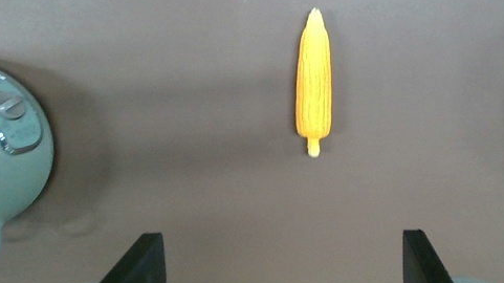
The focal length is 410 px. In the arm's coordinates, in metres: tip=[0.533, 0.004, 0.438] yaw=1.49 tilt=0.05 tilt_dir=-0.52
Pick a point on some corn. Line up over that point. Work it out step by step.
Corn: at (312, 94)
Going straight down, the gripper lands at: (306, 86)
Error right in the picture: about 0.009 m
Error up in the picture: about -0.011 m
Picture right, in the arm's axes = (cos(yaw), sin(yaw)) = (cos(1.49), sin(1.49)) = (0.081, 0.997)
Picture up, in the arm's axes = (-sin(yaw), cos(yaw)) = (-0.997, 0.081)
Move = error right * picture right + error up * picture up = 0.009 * (0.081, 0.997) + (-0.011) * (-0.997, 0.081) = (0.012, 0.008) m
Target = tip + move = (0.533, 0.004) + (0.012, 0.008) = (0.545, 0.012) m
Distance to move = sqrt(0.012^2 + 0.008^2) = 0.014 m
Already lined up (within 0.02 m)? 0.014 < 0.02, so yes
